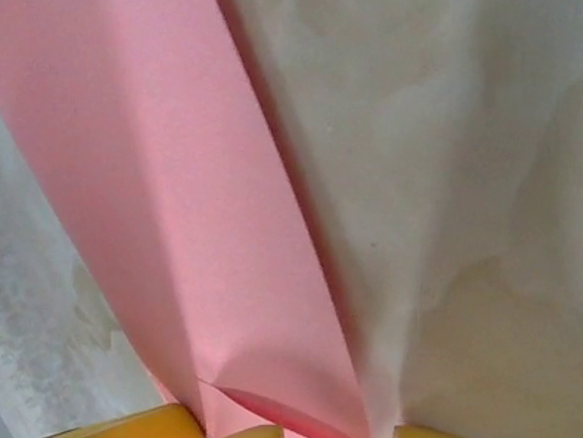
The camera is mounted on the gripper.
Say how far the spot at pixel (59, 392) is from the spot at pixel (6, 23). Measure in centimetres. Looks like 22.4 centimetres.
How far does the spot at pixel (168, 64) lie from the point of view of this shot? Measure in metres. It's 0.096 metres away.
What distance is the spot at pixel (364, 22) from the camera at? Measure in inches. It's roughly 2.5 inches from the lens.
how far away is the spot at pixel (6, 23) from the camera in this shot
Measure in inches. The spot at pixel (6, 23) sits about 5.4 inches away.
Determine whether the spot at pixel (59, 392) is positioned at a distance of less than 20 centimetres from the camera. No
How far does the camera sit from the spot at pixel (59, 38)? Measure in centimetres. It's 12.1 centimetres away.
